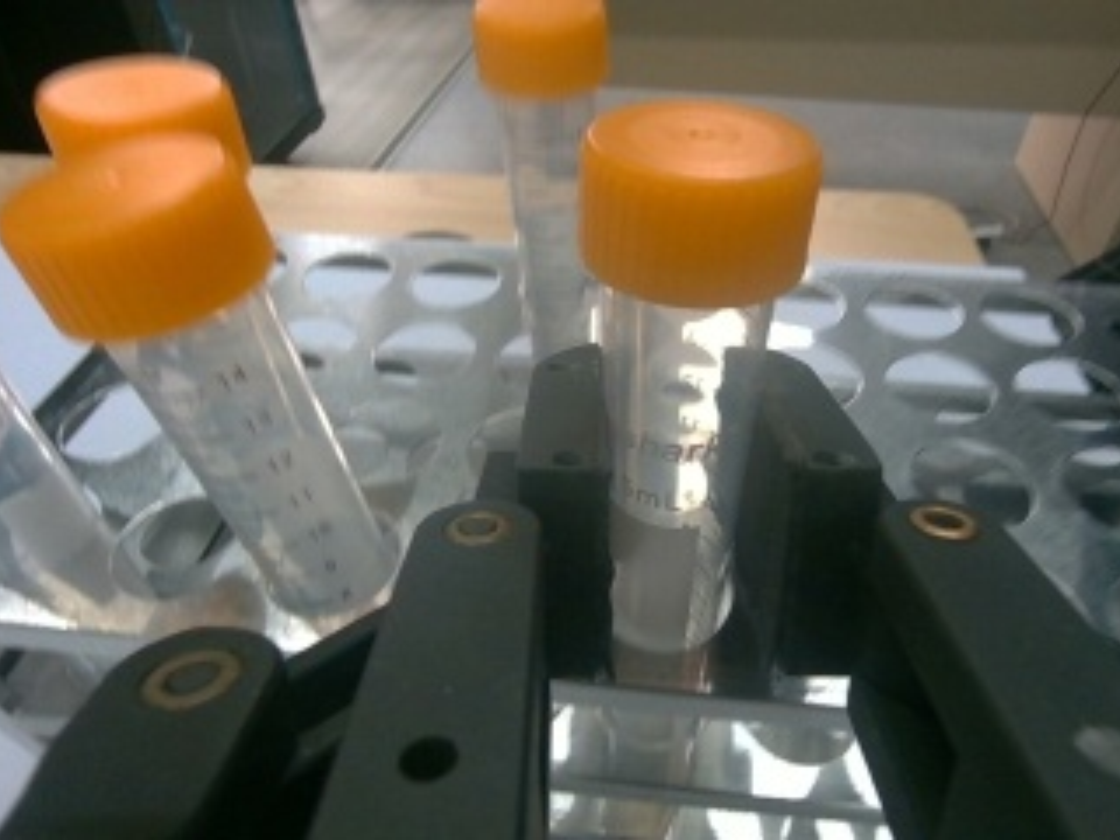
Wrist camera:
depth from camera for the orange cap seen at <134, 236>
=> 6.4 cm
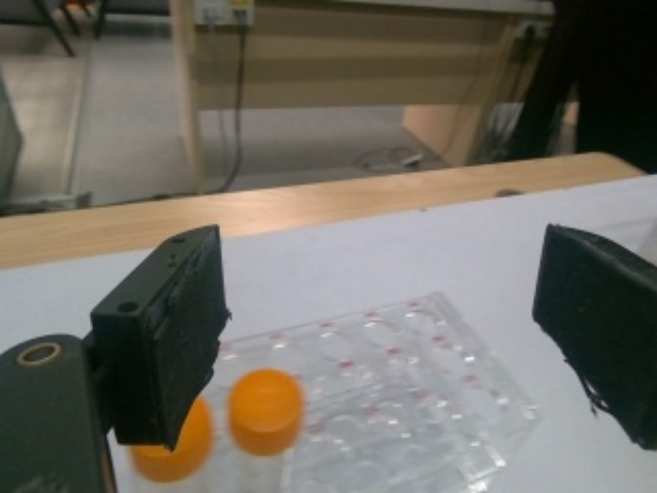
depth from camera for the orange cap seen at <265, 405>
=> 11.8 cm
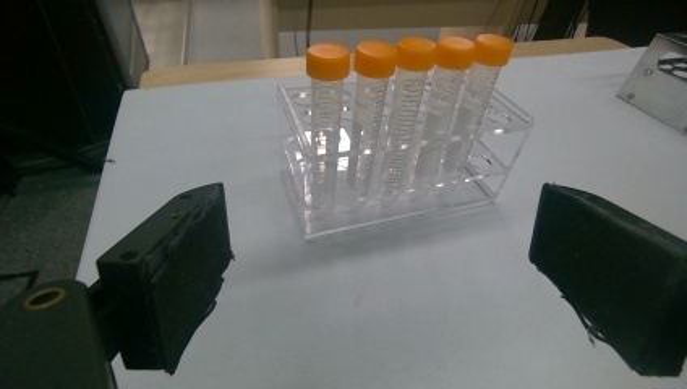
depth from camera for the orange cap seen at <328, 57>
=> 16.2 cm
